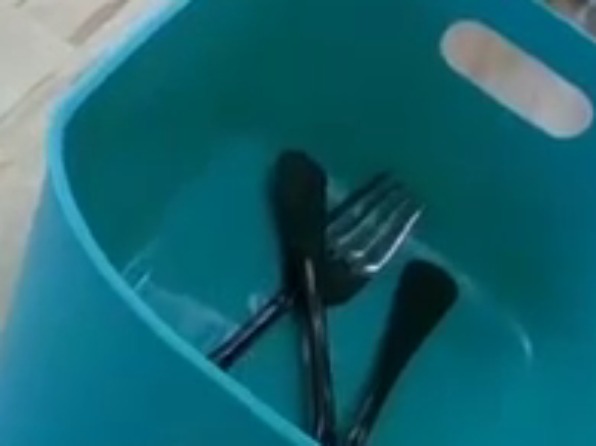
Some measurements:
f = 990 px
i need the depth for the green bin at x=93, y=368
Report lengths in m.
0.140 meters
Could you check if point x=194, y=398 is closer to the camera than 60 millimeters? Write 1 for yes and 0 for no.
0
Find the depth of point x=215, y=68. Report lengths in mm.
284 millimeters
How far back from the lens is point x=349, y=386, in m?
0.271 meters
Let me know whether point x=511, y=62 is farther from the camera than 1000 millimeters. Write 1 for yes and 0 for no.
0
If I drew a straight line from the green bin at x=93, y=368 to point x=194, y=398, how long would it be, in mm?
18 millimeters
